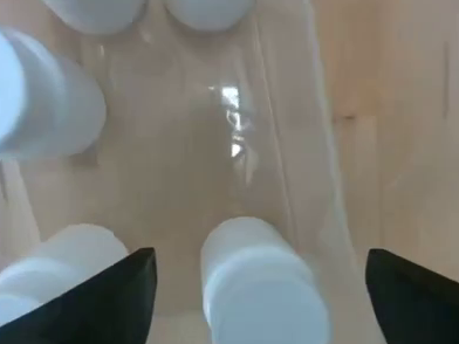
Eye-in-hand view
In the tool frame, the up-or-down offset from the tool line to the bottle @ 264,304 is 1.3cm down.
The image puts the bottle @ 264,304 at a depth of 11.3cm.
